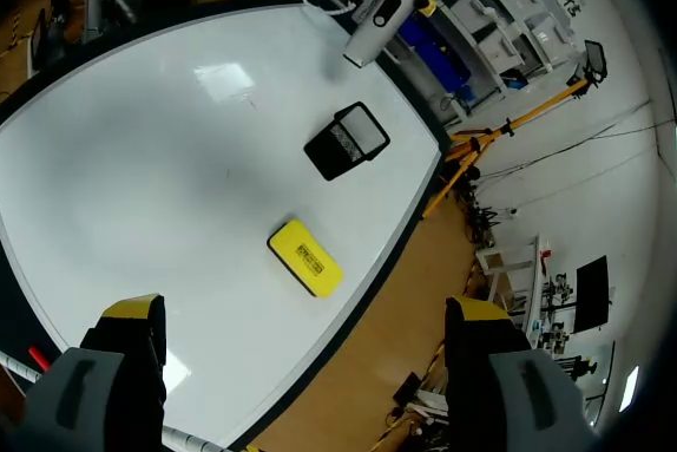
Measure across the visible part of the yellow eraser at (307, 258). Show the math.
Real size ~ 5.1 cm
Edges: (292, 272), (321, 247)
Size in pixels = sqrt((321 - 292)**2 + (272 - 247)**2) = 38 px
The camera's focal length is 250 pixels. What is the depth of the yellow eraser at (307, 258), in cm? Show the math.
Distance = focal length * real size / size in pixels = 250 * 5.1 / 38 = 33.6 cm
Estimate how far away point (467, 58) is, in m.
1.587
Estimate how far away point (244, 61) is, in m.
0.398
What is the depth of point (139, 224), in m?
0.250
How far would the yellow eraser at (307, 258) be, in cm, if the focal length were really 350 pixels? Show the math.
Distance = focal length * real size / size in pixels = 350 * 5.1 / 38 = 47.0 cm
